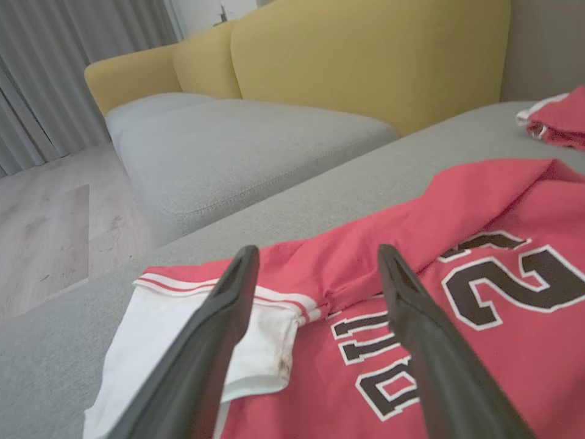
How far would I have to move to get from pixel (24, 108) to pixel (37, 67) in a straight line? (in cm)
My estimate is 36.9 cm.
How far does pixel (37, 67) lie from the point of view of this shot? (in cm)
266.8 cm, roughly.
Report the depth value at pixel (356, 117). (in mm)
It's 748 mm away.
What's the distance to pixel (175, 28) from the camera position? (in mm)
That's 3009 mm.
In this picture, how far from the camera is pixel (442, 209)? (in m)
Roughly 0.211 m.
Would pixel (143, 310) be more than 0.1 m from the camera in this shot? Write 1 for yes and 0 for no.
1
